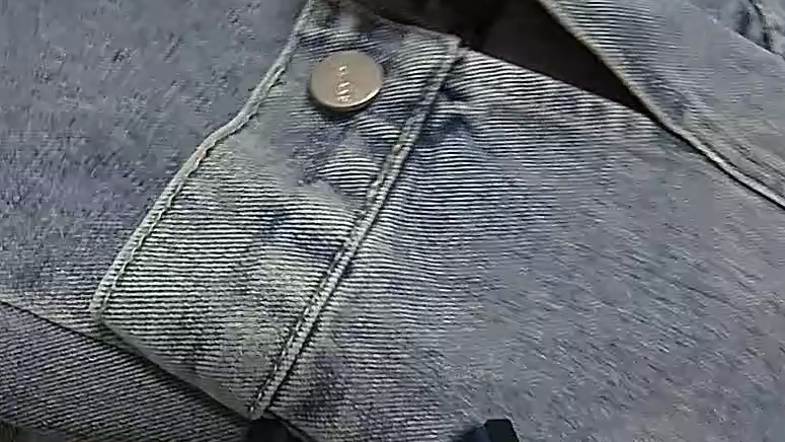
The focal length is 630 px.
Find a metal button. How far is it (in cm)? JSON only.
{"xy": [348, 80], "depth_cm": 14.3}
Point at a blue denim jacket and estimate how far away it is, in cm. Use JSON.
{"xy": [67, 227], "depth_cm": 12.6}
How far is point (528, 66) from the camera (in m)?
0.148
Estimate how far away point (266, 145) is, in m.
0.142
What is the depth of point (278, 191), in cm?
13.6
